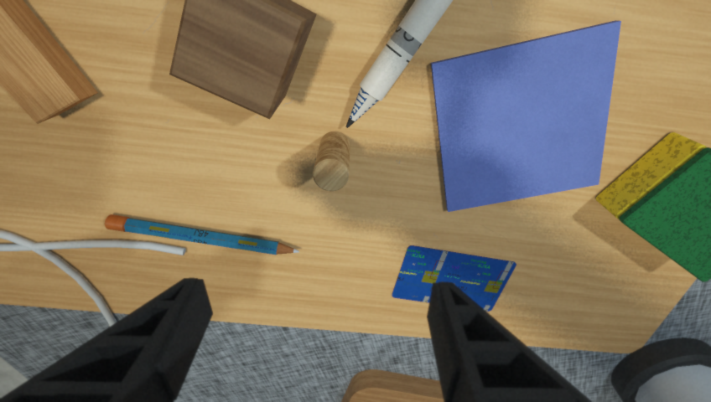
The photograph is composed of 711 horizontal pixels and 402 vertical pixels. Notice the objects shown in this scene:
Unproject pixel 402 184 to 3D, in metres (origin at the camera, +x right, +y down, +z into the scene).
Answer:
(0.031, -0.011, 0.240)

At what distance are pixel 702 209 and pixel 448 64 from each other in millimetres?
175

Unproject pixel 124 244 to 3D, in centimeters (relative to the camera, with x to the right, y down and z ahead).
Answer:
(-16.7, 3.1, 25.9)

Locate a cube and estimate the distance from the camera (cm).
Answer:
(241,49), 15.4 cm

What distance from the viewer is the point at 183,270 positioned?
0.278 m

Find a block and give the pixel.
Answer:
(37,65)

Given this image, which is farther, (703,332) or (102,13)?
(703,332)

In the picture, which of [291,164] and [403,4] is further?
[291,164]

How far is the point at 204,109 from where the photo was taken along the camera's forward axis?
21.4cm

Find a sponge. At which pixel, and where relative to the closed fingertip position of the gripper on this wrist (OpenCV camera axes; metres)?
[668,202], offset (0.194, -0.029, 0.100)

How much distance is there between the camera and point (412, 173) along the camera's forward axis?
9.28 inches

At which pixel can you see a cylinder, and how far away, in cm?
[332,162], 18.4 cm

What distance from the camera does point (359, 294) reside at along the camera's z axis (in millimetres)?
290

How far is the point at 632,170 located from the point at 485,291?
132 mm

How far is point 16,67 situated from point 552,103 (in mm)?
292

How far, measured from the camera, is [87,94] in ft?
0.660

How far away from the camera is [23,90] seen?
192 millimetres

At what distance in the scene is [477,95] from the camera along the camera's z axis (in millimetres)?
206

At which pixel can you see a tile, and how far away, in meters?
(525, 116), 0.212 meters

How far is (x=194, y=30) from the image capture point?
15.0 cm

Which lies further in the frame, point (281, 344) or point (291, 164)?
point (281, 344)

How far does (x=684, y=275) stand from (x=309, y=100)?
0.315m

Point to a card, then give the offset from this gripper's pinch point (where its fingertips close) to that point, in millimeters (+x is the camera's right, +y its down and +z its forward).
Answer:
[455,269], offset (88, 23, 166)
